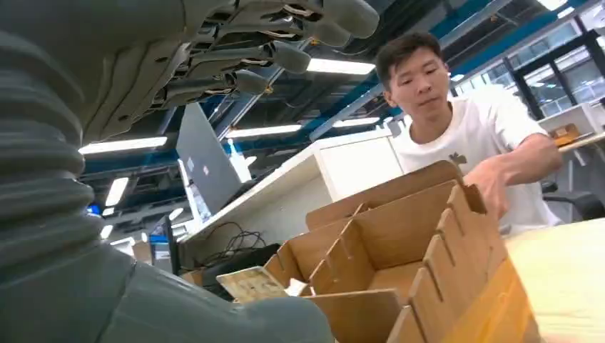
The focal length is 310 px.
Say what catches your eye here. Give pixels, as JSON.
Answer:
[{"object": "box", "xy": [436, 236]}]

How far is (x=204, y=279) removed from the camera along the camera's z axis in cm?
91.1
